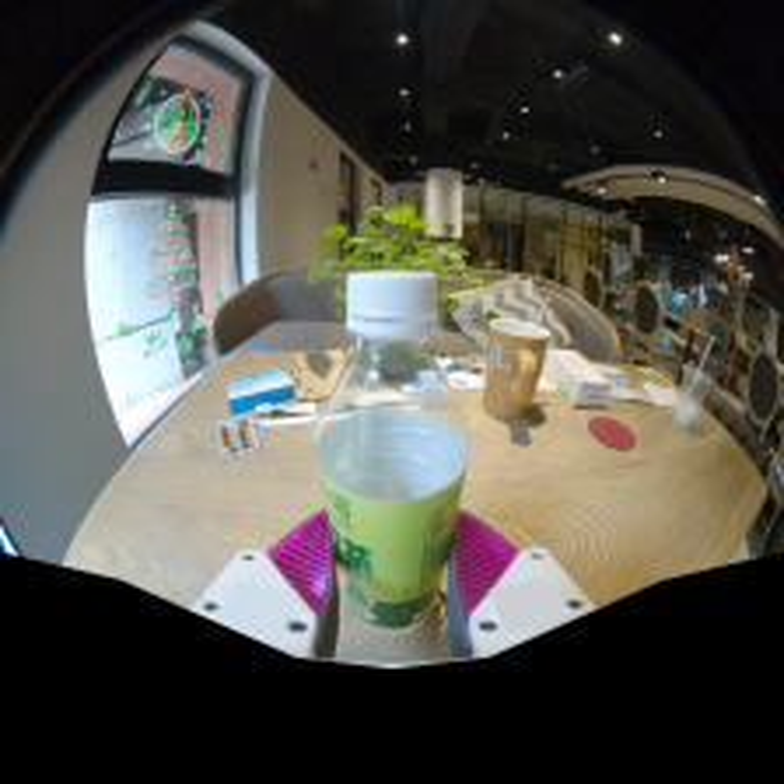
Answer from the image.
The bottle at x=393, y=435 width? 4.8 cm.
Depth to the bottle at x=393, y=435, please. 8.6 cm.
